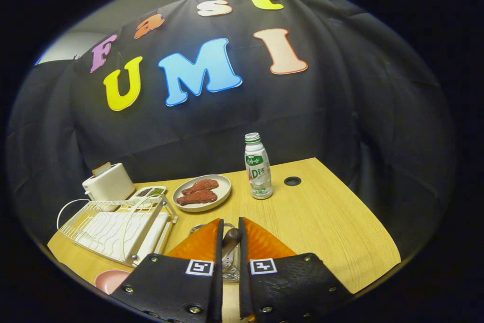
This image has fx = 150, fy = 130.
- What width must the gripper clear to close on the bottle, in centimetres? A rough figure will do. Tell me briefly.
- It measures about 6 centimetres.
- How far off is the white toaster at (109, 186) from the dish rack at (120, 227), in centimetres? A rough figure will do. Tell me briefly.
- I get 23 centimetres.
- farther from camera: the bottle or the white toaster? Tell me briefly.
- That would be the white toaster.
